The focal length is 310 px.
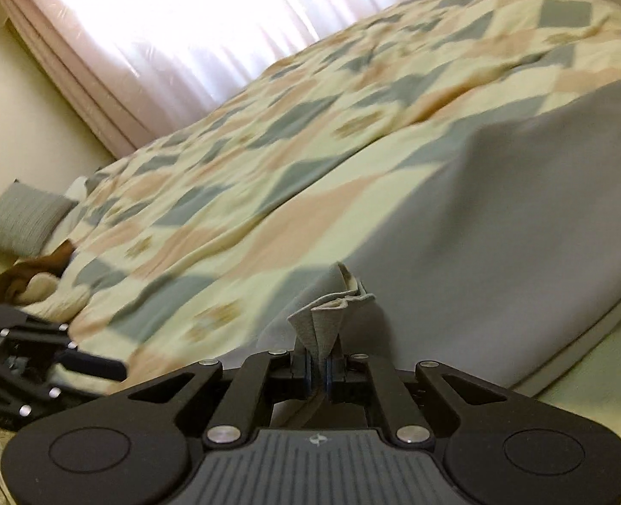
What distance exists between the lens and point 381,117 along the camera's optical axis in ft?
1.487

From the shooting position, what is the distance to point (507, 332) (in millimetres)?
151

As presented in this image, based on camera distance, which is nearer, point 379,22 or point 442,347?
point 442,347

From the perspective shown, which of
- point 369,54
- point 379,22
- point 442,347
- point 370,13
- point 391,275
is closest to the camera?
point 442,347

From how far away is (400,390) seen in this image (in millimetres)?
73

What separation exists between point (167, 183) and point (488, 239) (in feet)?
2.694

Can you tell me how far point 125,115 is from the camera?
1644 mm

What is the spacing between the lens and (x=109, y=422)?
53 mm

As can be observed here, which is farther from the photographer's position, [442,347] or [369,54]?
[369,54]

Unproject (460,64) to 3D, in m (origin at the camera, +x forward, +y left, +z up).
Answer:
(0.451, -0.260, 0.336)

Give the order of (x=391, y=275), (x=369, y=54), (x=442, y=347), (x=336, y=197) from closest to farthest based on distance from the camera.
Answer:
(x=442, y=347) < (x=391, y=275) < (x=336, y=197) < (x=369, y=54)

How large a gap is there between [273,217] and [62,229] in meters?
1.146

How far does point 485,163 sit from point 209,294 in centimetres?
33.6

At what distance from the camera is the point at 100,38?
4.233 ft

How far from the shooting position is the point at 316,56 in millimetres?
970

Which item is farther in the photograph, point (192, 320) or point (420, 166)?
point (192, 320)

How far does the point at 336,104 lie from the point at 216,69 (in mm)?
1439

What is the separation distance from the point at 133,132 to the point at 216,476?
218.1cm

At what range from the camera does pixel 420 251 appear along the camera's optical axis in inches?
9.07

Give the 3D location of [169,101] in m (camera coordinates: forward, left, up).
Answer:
(1.669, 0.857, 0.926)

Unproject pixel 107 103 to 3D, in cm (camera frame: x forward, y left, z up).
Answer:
(155.9, 127.7, 94.9)

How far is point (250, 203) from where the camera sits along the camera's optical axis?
505 millimetres

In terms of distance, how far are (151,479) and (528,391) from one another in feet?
0.543
